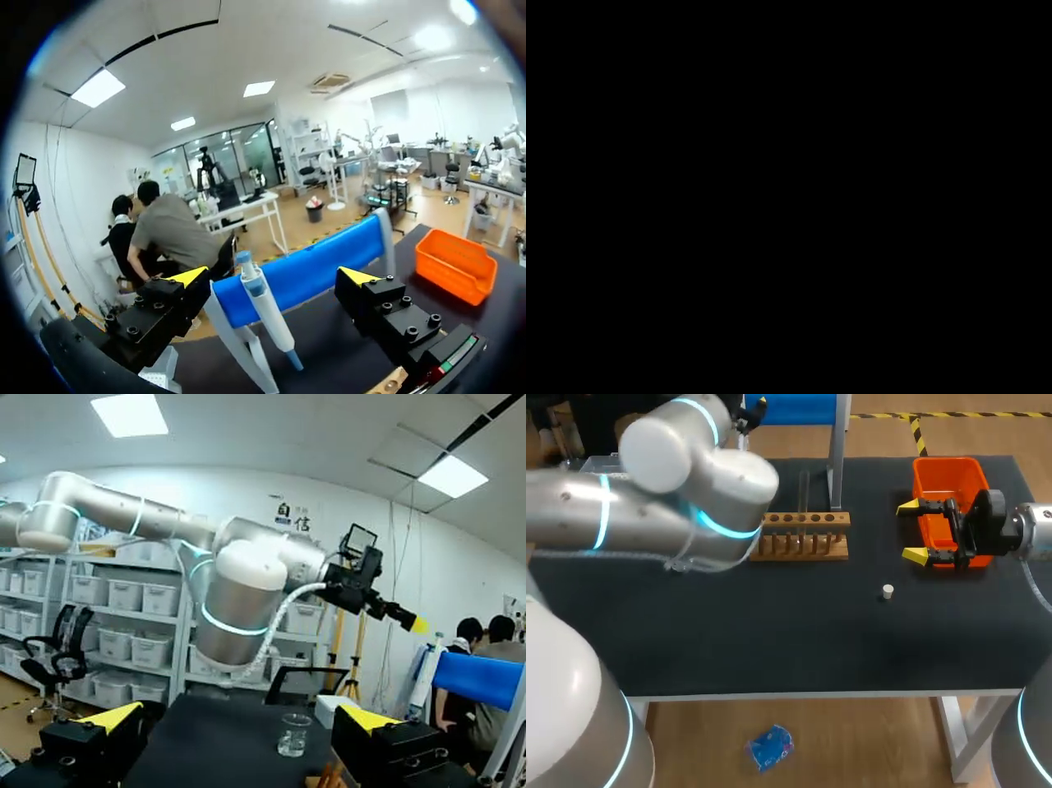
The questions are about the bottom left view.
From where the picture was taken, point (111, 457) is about 2.42 meters away.
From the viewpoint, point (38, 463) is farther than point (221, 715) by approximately 1.54 meters.
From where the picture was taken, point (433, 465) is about 1.90 meters away.
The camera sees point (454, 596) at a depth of 2.81 meters.
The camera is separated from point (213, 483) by 2.66 meters.
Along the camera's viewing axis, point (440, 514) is 2.77 meters out.
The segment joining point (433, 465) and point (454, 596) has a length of 1.77 meters.
